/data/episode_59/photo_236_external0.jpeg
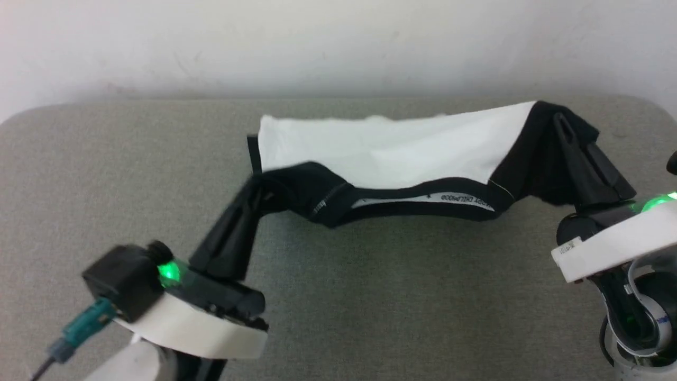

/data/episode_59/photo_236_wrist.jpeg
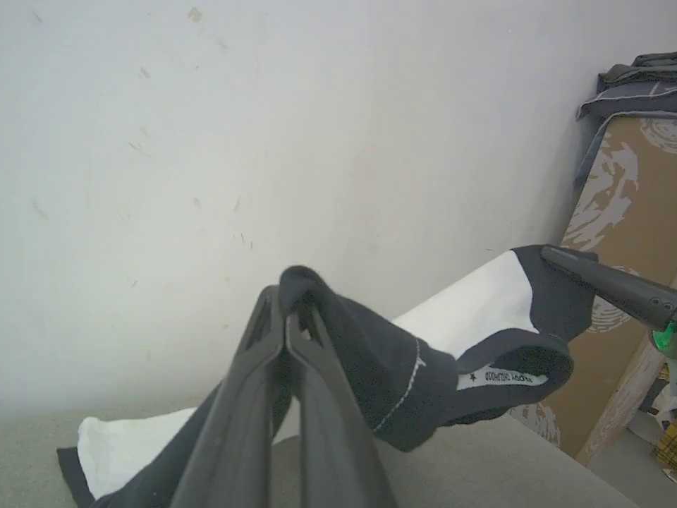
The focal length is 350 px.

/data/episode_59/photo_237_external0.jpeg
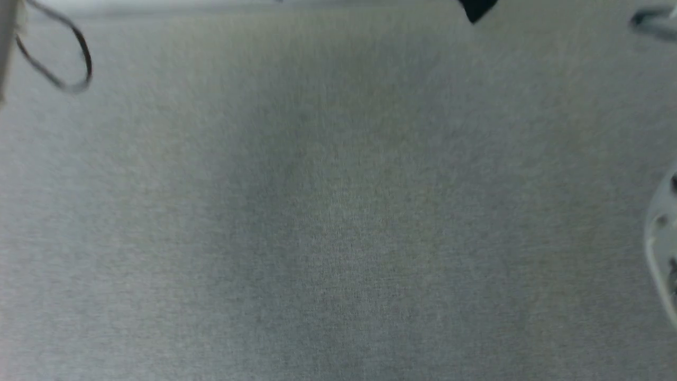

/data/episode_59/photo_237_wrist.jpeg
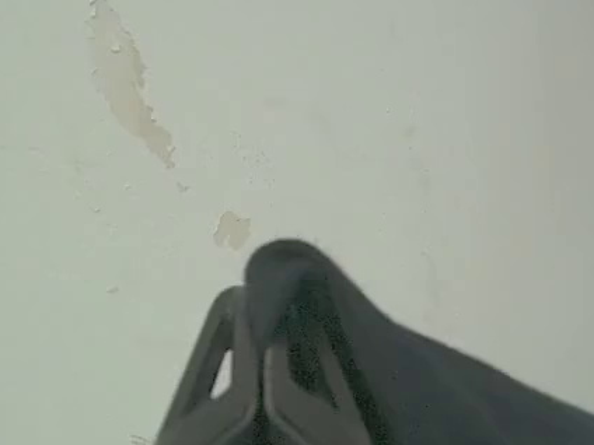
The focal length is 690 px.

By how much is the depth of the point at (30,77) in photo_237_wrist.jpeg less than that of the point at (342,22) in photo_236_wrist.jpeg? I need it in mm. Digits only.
163

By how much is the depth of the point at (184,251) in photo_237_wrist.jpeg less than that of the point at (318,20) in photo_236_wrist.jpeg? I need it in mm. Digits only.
116

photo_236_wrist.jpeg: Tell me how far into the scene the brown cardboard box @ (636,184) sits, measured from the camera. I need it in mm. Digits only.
881

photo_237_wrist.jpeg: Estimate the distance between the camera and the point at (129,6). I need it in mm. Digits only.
360

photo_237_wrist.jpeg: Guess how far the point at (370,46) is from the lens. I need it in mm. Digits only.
411

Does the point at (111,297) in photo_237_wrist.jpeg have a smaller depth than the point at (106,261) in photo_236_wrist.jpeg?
Yes

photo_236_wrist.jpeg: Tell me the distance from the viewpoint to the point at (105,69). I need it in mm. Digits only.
368

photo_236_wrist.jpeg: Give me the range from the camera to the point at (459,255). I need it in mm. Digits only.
869

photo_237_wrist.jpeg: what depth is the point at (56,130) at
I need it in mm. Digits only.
349

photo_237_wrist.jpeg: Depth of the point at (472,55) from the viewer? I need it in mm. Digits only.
435

